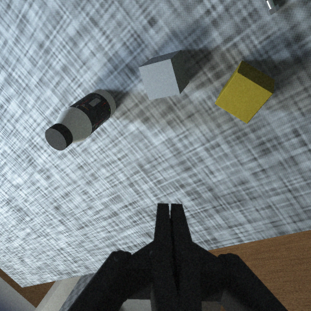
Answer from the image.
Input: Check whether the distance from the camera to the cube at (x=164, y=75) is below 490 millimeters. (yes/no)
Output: Yes
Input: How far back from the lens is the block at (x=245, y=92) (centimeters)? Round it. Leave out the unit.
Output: 27
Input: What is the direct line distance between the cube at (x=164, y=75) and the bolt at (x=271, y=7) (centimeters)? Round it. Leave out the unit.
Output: 12
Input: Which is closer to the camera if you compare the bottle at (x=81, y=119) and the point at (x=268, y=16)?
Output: point at (x=268, y=16)
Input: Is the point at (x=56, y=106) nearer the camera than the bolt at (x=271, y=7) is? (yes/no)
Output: No
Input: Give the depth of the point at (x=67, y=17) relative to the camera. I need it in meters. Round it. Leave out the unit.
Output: 0.33
